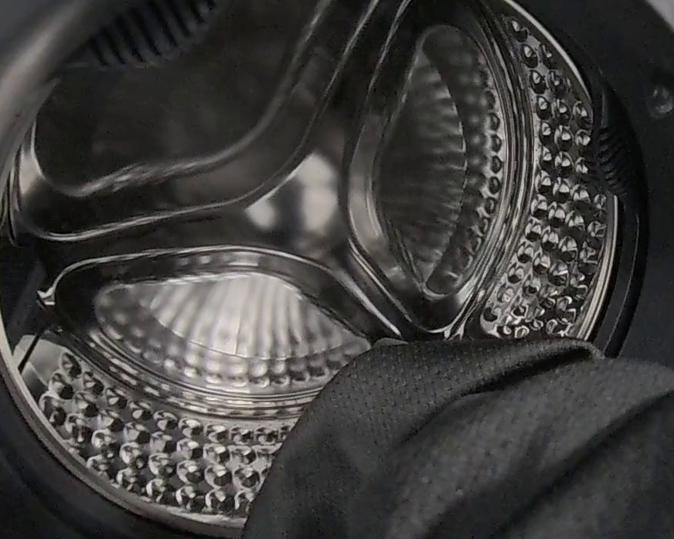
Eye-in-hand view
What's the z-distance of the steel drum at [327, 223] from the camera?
The depth is 0.376m.

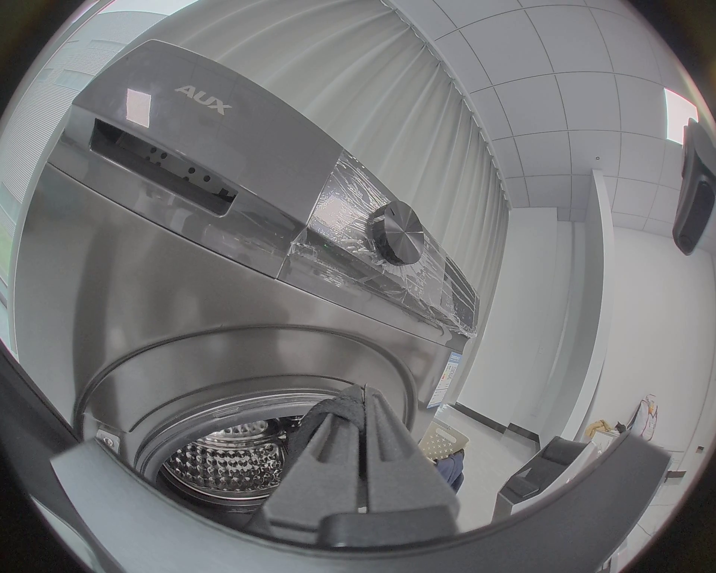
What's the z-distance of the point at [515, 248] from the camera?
The depth is 2.024m.

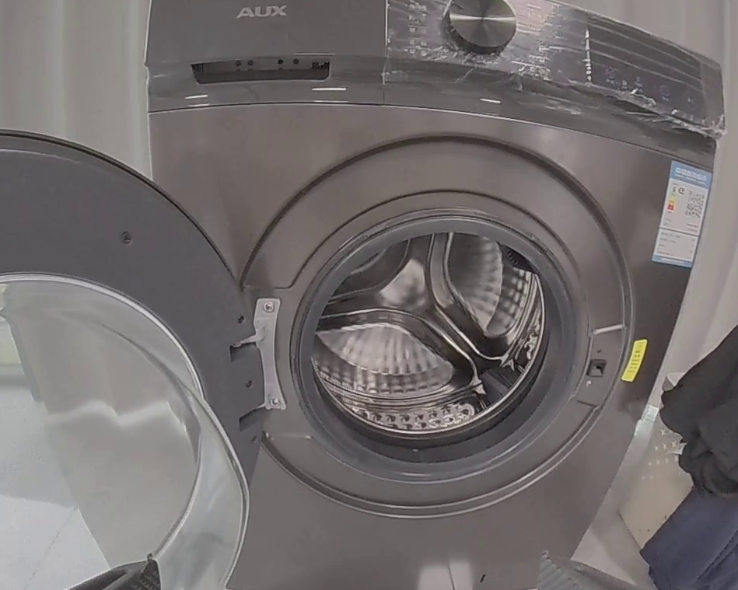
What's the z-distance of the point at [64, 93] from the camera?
The depth is 0.697m.

